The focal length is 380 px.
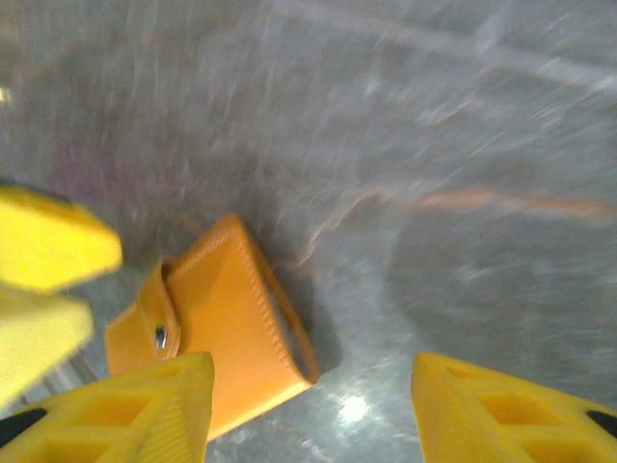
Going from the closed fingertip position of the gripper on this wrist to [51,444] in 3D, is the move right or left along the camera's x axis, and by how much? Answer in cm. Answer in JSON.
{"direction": "left", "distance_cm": 4.1}

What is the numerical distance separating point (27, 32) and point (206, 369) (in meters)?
0.341

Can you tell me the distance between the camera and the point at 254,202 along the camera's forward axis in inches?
6.71

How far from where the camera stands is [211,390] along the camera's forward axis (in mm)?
92

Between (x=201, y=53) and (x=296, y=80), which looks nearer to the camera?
(x=296, y=80)

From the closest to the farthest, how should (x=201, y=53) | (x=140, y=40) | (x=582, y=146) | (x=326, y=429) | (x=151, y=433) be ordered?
(x=151, y=433)
(x=582, y=146)
(x=326, y=429)
(x=201, y=53)
(x=140, y=40)

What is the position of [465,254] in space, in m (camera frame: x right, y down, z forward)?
(0.051, 0.009, 0.126)

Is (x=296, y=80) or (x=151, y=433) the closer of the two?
(x=151, y=433)

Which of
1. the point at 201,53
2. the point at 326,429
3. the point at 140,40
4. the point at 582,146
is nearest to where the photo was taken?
the point at 582,146

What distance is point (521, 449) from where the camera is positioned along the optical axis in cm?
5.5

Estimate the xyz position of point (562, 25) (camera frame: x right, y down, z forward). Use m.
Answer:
(0.078, -0.063, 0.116)

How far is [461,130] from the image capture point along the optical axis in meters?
0.129

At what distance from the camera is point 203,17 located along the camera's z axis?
0.641 ft

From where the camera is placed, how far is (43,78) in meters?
0.276

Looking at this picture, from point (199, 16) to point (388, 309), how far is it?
0.578 ft

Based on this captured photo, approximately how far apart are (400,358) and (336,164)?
0.253 ft

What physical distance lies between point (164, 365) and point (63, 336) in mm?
64

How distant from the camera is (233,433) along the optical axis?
168 millimetres

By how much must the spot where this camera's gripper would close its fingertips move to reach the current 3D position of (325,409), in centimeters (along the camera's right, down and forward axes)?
(0.5, 3.6, 5.4)

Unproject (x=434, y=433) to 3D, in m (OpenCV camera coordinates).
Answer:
(0.026, 0.043, 0.078)

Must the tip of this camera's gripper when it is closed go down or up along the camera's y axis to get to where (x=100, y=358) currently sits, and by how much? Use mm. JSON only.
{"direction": "down", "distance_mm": 41}

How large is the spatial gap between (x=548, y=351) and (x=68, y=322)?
15.2 cm

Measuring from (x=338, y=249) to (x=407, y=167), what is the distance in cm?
4.0

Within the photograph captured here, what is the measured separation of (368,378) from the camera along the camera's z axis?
139 mm

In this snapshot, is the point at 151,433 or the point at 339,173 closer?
the point at 151,433

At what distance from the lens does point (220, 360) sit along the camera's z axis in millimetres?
150

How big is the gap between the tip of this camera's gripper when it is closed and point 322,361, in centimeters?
5.8
